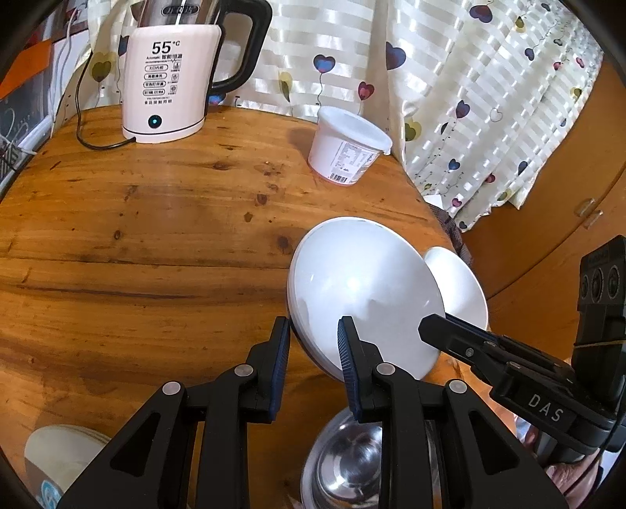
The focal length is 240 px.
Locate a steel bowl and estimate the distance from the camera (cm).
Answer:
[348, 466], 13.9 cm

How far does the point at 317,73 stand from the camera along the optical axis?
39.9 cm

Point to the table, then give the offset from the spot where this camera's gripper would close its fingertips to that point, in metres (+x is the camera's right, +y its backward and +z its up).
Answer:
(157, 235), offset (-0.147, -0.064, 0.060)

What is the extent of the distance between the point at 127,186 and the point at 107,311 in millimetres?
152

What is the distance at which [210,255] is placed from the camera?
0.207 meters

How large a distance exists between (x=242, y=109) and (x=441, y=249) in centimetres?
44.4

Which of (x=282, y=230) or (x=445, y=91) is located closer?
(x=282, y=230)

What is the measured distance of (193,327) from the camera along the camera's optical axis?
0.167m

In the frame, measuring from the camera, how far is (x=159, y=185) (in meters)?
0.227

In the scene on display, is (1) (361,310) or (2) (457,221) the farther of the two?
(2) (457,221)

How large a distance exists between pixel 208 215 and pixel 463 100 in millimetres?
776

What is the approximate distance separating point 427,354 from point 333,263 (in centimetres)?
9.2

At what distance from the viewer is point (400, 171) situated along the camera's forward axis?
49.2cm

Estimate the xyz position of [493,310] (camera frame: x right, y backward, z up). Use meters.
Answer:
(0.773, -0.786, -0.204)

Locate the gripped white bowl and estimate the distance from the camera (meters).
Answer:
(364, 282), 0.177 meters

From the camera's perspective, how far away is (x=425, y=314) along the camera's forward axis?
157mm

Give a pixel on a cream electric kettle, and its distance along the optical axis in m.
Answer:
(168, 78), 0.196 m

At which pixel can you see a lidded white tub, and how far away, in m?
[348,149], 0.292 m

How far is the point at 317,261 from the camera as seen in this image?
0.154 metres

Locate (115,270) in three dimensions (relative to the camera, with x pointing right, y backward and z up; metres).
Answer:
(-0.172, -0.160, -0.007)

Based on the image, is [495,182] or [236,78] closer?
[236,78]

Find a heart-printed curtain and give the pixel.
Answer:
(470, 78)

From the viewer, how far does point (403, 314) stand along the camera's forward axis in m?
0.166
